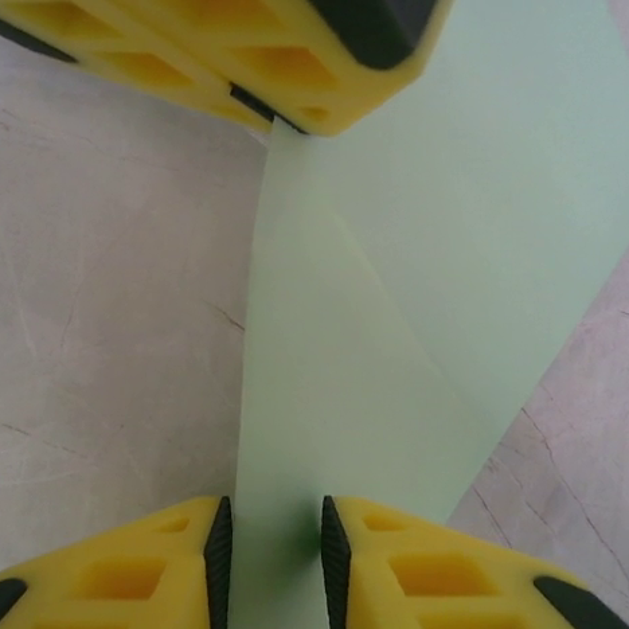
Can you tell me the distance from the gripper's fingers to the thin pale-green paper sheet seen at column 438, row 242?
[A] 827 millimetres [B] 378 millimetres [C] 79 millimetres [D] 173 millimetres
[C]
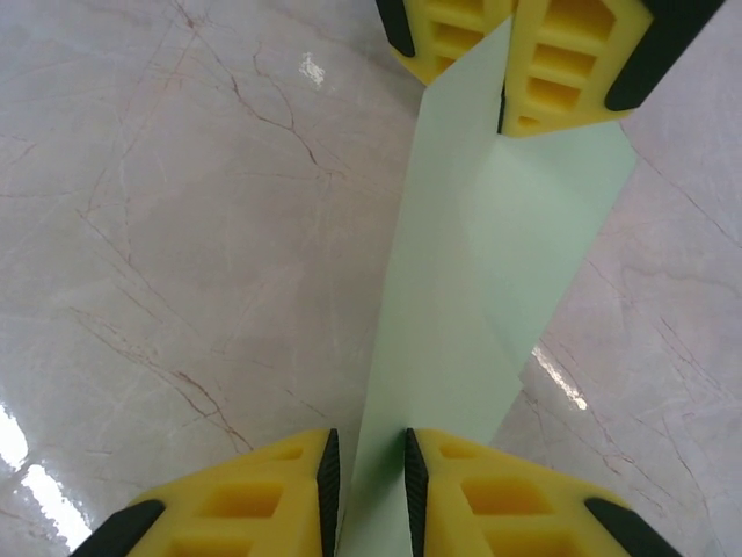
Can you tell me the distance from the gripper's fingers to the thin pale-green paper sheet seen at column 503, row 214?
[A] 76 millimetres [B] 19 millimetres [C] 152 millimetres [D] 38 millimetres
[A]
